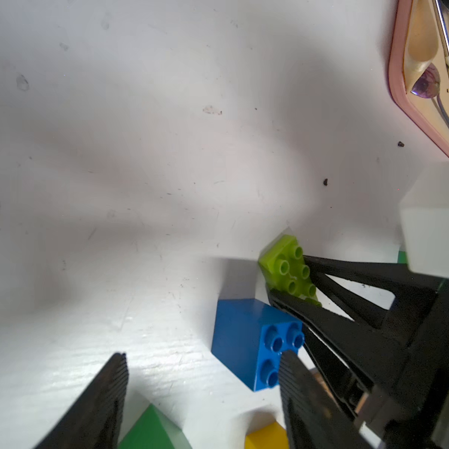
> Seen in this image, does the small blue brick at 257,331 lie right or left of the gripper?
Right.
> Gripper needs clearance from the lime green brick at 285,272. Right or left?
Left.
